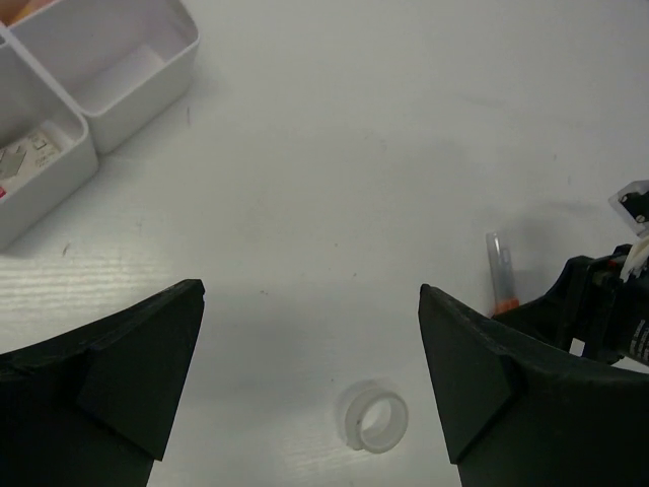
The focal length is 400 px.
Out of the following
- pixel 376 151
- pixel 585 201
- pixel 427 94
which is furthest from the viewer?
pixel 585 201

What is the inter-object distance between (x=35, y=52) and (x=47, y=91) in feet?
0.07

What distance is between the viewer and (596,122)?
0.54 metres

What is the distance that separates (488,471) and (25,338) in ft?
0.93

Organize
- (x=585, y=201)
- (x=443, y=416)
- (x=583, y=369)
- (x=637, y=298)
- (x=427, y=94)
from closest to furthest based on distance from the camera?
(x=583, y=369) → (x=443, y=416) → (x=637, y=298) → (x=427, y=94) → (x=585, y=201)

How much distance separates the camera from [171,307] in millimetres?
119

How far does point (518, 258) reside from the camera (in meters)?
0.44

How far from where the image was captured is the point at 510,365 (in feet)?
0.26

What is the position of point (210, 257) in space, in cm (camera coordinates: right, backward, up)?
(-8.8, -30.8, -0.8)

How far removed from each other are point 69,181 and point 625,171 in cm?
65.8

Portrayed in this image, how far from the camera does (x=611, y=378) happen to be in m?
0.06

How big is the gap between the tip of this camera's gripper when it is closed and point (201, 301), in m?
0.04

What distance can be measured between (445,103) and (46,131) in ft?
1.20

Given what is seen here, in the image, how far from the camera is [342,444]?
0.33 meters

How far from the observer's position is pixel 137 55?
300 mm

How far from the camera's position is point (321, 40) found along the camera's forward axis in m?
0.37

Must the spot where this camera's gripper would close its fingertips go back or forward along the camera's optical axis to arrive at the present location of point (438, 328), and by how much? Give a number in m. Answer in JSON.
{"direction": "back", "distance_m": 0.025}

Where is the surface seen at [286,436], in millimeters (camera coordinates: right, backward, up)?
(-30, -315, -151)

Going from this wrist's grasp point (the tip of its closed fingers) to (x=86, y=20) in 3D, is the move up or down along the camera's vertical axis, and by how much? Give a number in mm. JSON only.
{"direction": "up", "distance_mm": 148}

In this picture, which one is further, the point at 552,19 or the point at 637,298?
the point at 552,19

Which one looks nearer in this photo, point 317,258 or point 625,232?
point 317,258

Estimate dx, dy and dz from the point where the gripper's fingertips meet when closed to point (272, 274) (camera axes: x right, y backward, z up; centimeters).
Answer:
(-3.7, -17.7, -0.6)

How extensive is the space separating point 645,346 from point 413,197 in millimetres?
218

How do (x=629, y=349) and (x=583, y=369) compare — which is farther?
(x=629, y=349)

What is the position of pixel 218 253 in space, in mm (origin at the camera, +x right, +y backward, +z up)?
(-83, -311, -5)

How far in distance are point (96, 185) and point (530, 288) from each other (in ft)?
1.44

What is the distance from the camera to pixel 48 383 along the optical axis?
2.58 inches
